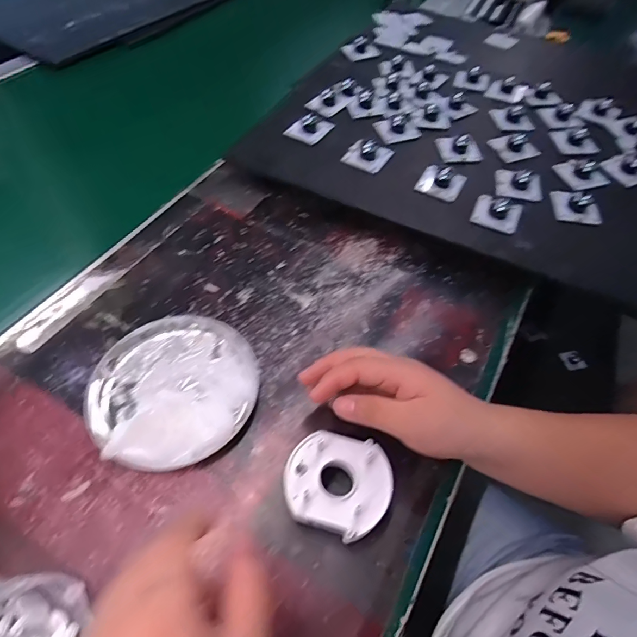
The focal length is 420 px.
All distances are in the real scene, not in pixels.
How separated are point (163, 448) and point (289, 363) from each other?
12.2 centimetres

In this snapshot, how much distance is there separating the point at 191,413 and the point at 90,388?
89mm

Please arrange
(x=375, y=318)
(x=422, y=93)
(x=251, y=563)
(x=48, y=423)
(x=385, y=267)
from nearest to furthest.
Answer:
(x=251, y=563), (x=48, y=423), (x=375, y=318), (x=385, y=267), (x=422, y=93)

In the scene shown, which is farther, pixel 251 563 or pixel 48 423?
pixel 48 423

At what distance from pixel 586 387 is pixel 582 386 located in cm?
1.8

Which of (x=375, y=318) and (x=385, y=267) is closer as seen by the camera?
(x=375, y=318)

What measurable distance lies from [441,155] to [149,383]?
0.405 metres

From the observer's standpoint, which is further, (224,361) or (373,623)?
(224,361)

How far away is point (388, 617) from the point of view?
267 millimetres

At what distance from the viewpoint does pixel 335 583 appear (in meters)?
0.276

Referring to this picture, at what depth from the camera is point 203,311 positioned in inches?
15.56

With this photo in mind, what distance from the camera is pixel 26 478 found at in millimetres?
302

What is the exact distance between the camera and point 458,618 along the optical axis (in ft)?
1.250

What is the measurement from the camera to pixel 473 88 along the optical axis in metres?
0.601

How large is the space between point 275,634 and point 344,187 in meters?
0.400

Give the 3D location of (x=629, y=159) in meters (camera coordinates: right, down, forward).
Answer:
(0.368, -0.188, 0.501)

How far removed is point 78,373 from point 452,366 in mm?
318

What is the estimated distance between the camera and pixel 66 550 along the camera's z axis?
0.277 m

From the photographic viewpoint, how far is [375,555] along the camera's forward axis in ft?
0.939

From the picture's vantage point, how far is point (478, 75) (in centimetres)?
58.8

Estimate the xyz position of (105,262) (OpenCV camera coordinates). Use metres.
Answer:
(-0.212, -0.056, 0.422)

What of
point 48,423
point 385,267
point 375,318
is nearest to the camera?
point 48,423

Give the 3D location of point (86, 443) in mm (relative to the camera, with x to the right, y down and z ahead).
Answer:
(-175, 94, 319)
